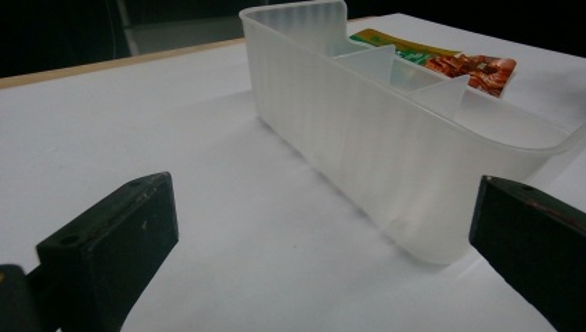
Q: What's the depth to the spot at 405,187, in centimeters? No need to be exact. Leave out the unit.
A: 16
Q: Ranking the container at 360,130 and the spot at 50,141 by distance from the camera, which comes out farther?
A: spot at 50,141
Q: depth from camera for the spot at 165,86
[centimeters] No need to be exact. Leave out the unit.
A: 35
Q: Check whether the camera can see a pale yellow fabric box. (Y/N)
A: N.
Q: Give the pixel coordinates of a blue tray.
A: Can't see any blue tray.
